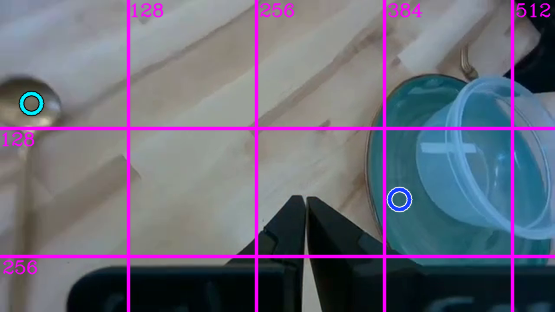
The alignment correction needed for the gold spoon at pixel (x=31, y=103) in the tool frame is 0.187 meters left and 0.025 meters up.
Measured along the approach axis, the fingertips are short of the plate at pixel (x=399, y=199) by 0.162 meters.
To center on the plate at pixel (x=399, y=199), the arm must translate right.
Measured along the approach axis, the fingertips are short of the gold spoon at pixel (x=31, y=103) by 0.102 meters.
